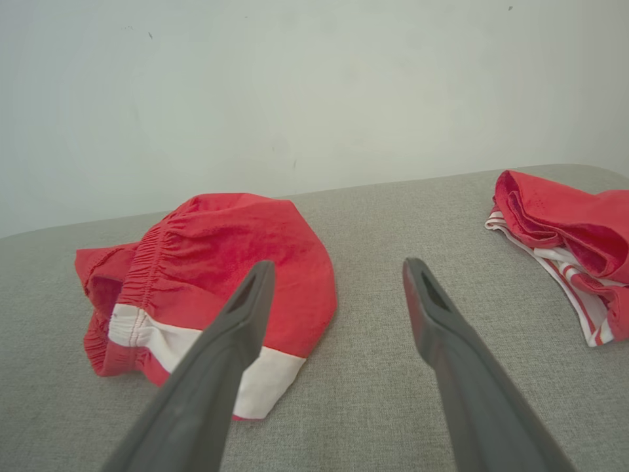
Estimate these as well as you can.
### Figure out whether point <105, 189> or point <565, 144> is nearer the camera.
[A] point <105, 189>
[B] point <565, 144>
B

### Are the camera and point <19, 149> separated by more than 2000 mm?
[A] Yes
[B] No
B

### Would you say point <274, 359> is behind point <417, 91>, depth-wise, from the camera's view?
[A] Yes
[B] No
B

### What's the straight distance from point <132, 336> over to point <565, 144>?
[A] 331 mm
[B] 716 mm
B

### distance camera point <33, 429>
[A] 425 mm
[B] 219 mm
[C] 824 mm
B

